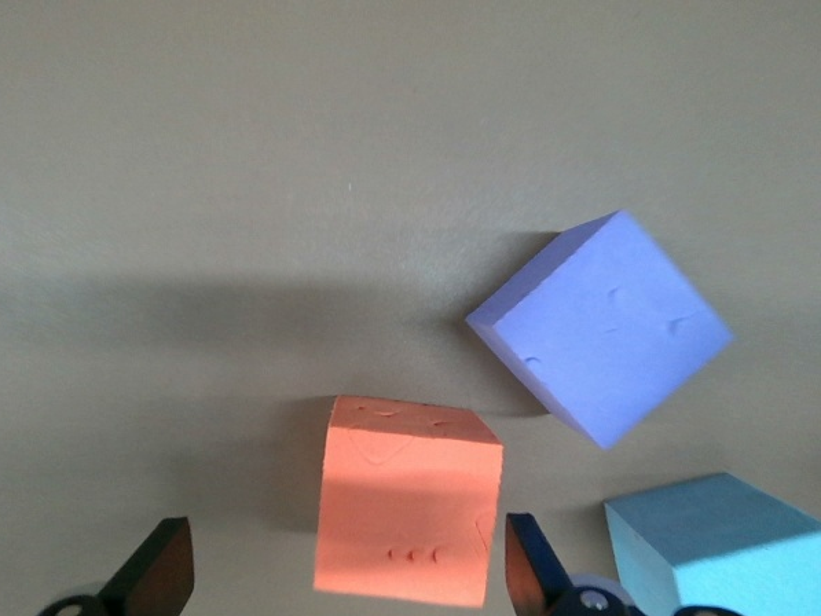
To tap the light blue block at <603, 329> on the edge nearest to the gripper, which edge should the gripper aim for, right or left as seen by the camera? Left.
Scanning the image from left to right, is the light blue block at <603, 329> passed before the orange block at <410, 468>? No.
